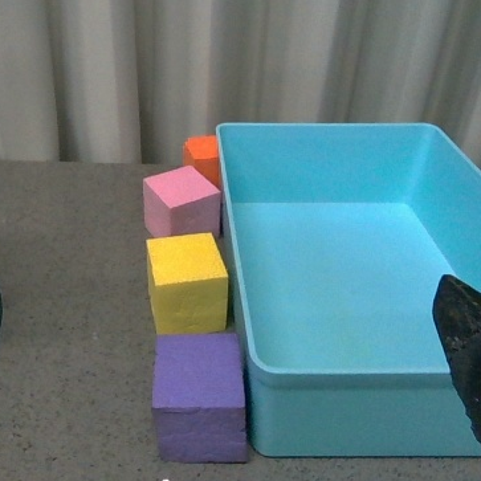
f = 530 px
fingertip plane to the purple block at <199, 392>: 14.4 centimeters
forward fingertip travel left to the yellow block at <187, 276>: 25.1 centimeters
